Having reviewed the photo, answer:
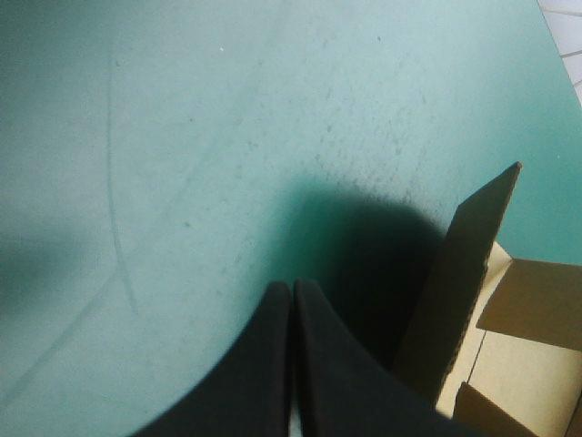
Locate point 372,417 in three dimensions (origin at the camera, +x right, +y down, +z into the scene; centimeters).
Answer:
(1.2, 3.0, 6.1)

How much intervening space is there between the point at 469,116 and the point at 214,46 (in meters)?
0.28

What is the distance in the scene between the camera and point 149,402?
0.21 metres

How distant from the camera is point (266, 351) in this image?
8.3 cm

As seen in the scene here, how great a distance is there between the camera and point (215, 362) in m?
0.23

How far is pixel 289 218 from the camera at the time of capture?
0.27m

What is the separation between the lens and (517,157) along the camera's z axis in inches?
19.10

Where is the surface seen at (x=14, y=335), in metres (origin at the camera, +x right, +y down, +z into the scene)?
(-0.105, 0.054, 0.174)

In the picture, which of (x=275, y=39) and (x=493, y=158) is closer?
(x=275, y=39)

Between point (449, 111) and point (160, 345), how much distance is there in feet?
1.01

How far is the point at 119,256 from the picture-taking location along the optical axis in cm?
20.1

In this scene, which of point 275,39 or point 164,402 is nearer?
point 164,402

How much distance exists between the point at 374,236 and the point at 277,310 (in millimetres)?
232

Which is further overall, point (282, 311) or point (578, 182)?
point (578, 182)

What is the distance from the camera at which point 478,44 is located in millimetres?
433

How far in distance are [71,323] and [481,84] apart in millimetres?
403

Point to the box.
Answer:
(463, 272)

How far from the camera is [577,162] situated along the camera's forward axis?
24.01 inches
